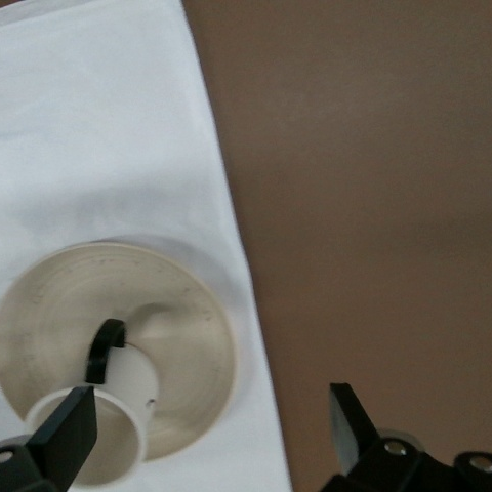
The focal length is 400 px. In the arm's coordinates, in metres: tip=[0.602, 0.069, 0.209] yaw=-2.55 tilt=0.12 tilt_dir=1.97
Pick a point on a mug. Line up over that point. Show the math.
Mug: at (105, 432)
Where the gripper would land: (230, 258)
Gap right in the picture ≈ -0.127 m
Gap up in the picture ≈ -0.171 m
Picture right, in the arm's axes = (cos(yaw), sin(yaw)) = (cos(-2.55), sin(-2.55)) = (-0.830, -0.558)
Picture up, in the arm's axes = (-sin(yaw), cos(yaw)) = (0.558, -0.830)
Move = gap right × picture right + gap up × picture up = -0.127 × (-0.830, -0.558) + (-0.171) × (0.558, -0.830) = (0.010, 0.213) m
Goal = tip + move = (0.602, 0.069) + (0.010, 0.213) = (0.612, 0.282) m
Length of the move = √(0.010² + 0.213²) = 0.213 m
Lined up before the move (within 0.02 m)? 0.213 ≥ 0.02, so no
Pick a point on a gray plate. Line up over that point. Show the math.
Gray plate: at (187, 309)
Where the gripper would land: (230, 258)
Gap right in the picture ≈ -0.042 m
Gap up in the picture ≈ -0.049 m
Picture right, in the arm's axes = (cos(yaw), sin(yaw)) = (cos(-2.55), sin(-2.55)) = (-0.830, -0.558)
Picture up, in the arm's axes = (-sin(yaw), cos(yaw)) = (0.558, -0.830)
Move = gap right × picture right + gap up × picture up = -0.042 × (-0.830, -0.558) + (-0.049) × (0.558, -0.830) = (0.008, 0.064) m
Goal = tip + move = (0.602, 0.069) + (0.008, 0.064) = (0.610, 0.133) m
Length of the move = √(0.008² + 0.064²) = 0.064 m
Lined up before the move (within 0.02 m)? 0.064 ≥ 0.02, so no
